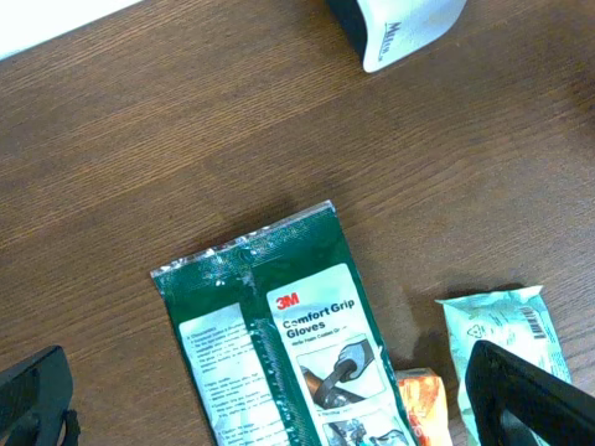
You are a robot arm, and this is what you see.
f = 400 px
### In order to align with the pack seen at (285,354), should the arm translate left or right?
right

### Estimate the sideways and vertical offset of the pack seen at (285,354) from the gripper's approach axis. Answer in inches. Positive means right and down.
[0.4, 5.0]

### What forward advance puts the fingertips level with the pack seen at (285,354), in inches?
5.3

